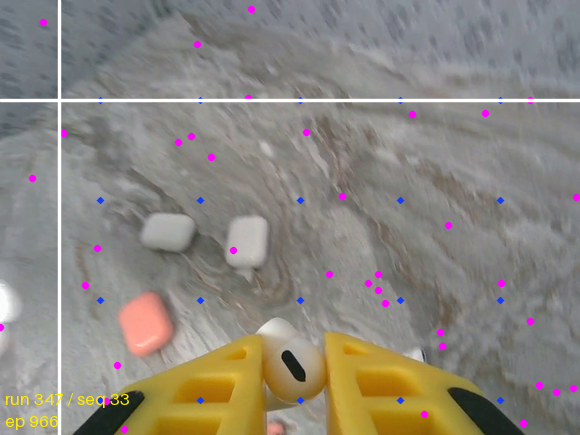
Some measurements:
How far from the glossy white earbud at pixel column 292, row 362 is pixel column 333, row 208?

They're about 32.6 cm apart.

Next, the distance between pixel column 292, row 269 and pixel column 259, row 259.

3.5 cm or so.

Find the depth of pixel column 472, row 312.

Maybe 31.5 cm.

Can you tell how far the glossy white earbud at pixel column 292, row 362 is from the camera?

About 8.3 cm.

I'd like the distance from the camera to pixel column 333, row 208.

Looks like 40.2 cm.

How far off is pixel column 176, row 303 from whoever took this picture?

Around 36.8 cm.

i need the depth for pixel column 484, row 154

41.1 cm, roughly.

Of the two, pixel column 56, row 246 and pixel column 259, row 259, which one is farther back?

Pixel column 56, row 246 is the more distant one.

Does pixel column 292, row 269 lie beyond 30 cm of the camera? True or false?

true

